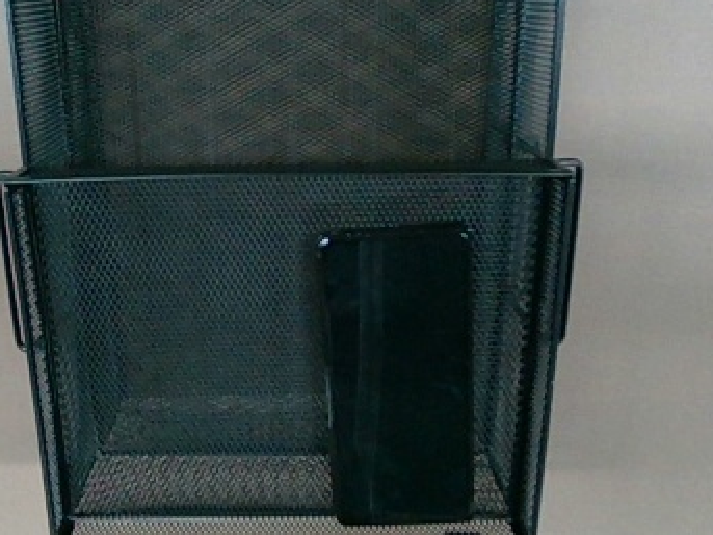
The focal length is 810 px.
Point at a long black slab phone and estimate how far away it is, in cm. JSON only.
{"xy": [393, 373], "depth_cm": 38.7}
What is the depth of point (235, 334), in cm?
53.2
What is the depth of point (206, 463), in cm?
47.5
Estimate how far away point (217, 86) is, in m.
0.483
